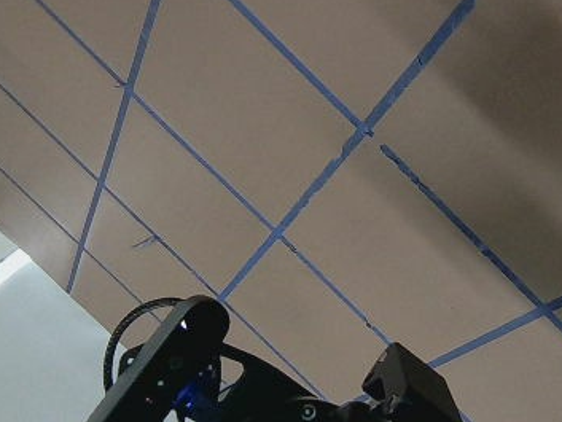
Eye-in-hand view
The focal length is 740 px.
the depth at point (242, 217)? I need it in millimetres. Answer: Approximately 897 mm
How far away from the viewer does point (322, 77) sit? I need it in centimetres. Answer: Approximately 67.1 cm
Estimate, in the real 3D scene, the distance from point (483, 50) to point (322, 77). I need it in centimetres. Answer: Approximately 16.7 cm
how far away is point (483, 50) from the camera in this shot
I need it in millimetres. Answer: Approximately 547 mm
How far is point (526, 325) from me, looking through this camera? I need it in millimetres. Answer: Approximately 696 mm
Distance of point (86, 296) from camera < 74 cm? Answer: No
